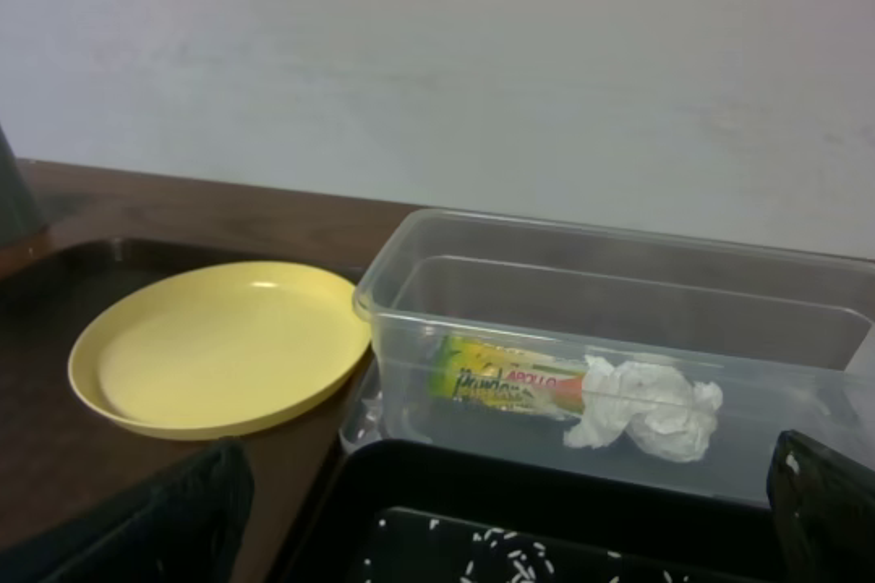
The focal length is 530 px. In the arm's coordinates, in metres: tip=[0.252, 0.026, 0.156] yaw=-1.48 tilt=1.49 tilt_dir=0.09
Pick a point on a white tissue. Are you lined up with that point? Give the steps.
White tissue: pixel (642, 402)
Where the gripper would land if lowered vertically: below the image
Gap right in the image ≈ 0.076 m
Gap up in the image ≈ 0.135 m
Image right, in the arm's axes = (cos(yaw), sin(yaw)) = (cos(-1.48), sin(-1.48)) = (0.091, -0.996)
Image up, in the arm's axes = (-sin(yaw), cos(yaw)) = (0.996, 0.091)
Move = gap right × image right + gap up × image up = 0.076 × (0.091, -0.996) + 0.135 × (0.996, 0.091) = (0.141, -0.063) m
Goal = tip + move = (0.252, 0.026) + (0.141, -0.063) = (0.393, -0.037) m
Length of the move = √(0.141² + (-0.063)²) = 0.154 m
Lined up (within 0.02 m)? 0.154 ≥ 0.02, so no
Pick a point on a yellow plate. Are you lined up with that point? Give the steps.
Yellow plate: pixel (229, 347)
Where the gripper would land if lowered vertically: below the image
Gap right in the image ≈ -0.182 m
Gap up in the image ≈ 0.231 m
Image right, in the arm's axes = (cos(yaw), sin(yaw)) = (cos(-1.48), sin(-1.48)) = (0.091, -0.996)
Image up, in the arm's axes = (-sin(yaw), cos(yaw)) = (0.996, 0.091)
Move = gap right × image right + gap up × image up = -0.182 × (0.091, -0.996) + 0.231 × (0.996, 0.091) = (0.214, 0.202) m
Goal = tip + move = (0.252, 0.026) + (0.214, 0.202) = (0.466, 0.228) m
Length of the move = √(0.214² + 0.202²) = 0.294 m
Lined up (within 0.02 m)? 0.294 ≥ 0.02, so no
